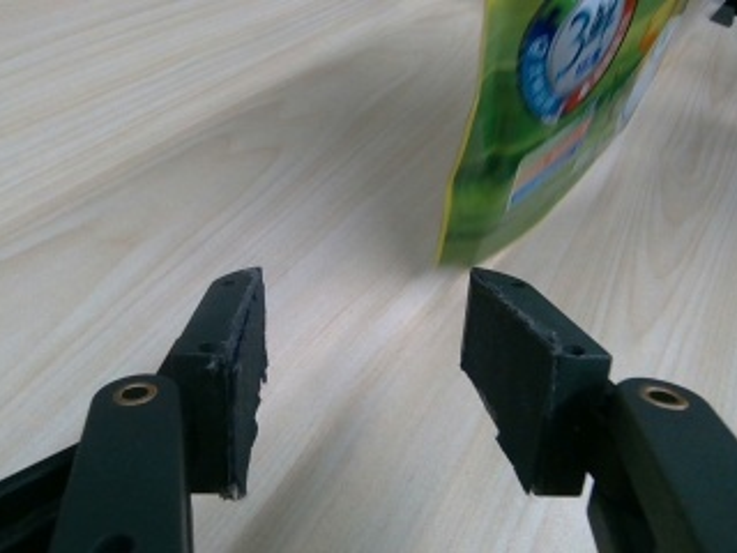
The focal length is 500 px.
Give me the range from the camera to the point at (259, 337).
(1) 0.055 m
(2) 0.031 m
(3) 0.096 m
(3)

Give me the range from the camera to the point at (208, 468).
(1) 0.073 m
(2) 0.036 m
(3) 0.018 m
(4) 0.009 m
(1)

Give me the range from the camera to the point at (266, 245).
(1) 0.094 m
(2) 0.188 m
(2)

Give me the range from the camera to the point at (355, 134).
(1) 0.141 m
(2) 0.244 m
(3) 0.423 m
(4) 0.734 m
(2)

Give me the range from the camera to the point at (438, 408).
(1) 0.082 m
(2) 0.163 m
(2)

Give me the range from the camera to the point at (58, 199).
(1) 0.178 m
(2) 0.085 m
(1)

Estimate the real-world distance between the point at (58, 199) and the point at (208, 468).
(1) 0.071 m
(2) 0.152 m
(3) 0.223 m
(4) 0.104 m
(2)

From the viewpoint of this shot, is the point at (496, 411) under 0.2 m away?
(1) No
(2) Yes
(2)

